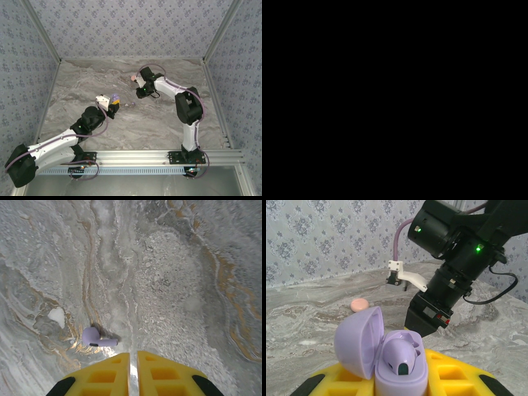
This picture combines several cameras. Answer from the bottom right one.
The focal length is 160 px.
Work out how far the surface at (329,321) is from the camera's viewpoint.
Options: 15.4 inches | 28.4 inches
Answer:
15.4 inches
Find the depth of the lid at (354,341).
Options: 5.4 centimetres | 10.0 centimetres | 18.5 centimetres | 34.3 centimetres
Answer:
5.4 centimetres
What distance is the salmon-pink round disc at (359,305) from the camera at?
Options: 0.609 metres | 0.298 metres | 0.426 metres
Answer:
0.426 metres
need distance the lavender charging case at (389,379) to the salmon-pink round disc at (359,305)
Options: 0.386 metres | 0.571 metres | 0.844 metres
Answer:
0.386 metres
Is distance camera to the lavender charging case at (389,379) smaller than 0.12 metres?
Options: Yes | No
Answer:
Yes
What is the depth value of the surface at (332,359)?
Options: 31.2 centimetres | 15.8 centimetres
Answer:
31.2 centimetres
